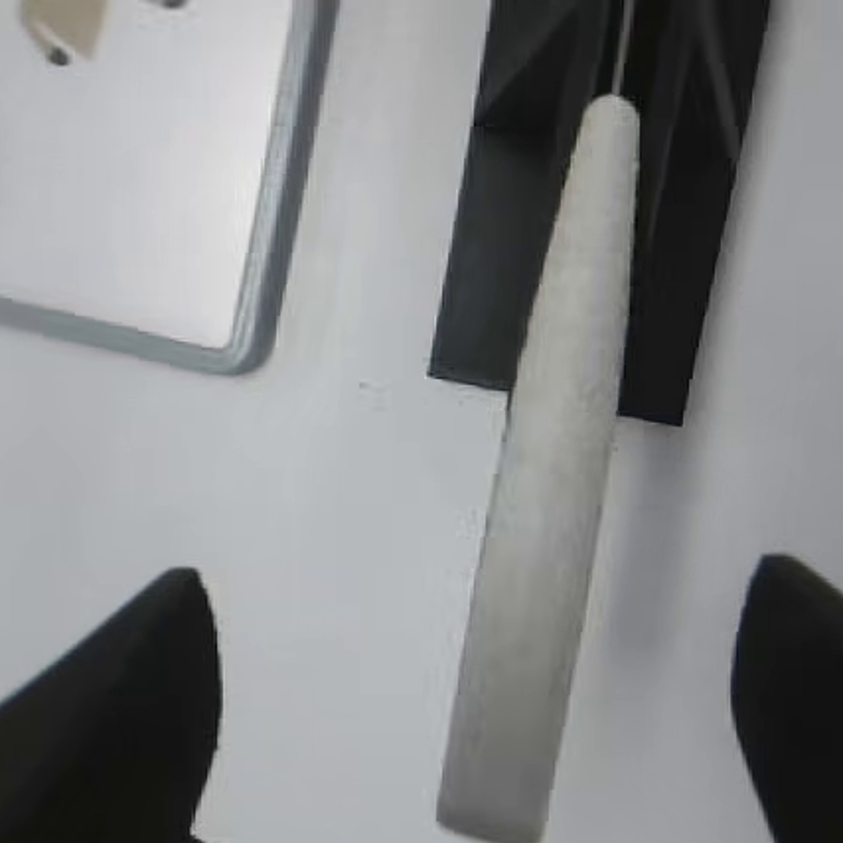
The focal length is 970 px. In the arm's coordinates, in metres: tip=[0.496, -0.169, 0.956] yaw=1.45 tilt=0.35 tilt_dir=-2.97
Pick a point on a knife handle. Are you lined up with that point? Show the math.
Knife handle: at (553, 476)
Where the gripper would land: (499, 570)
Gap right in the picture ~ 0.008 m
Gap up in the picture ~ 0.015 m
Picture right, in the arm's axes = (cos(yaw), sin(yaw)) = (cos(1.45), sin(1.45)) = (0.121, 0.993)
Picture up, in the arm's axes = (-sin(yaw), cos(yaw)) = (-0.993, 0.121)
Move = gap right * picture right + gap up * picture up = 0.008 * (0.121, 0.993) + 0.015 * (-0.993, 0.121) = (-0.014, 0.010) m
New position = tip + move = (0.496, -0.169) + (-0.014, 0.010) = (0.482, -0.159) m
Length of the move = sqrt((-0.014)**2 + 0.010**2) = 0.017 m
Lined up (within 0.02 m)? 0.017 < 0.02, so yes
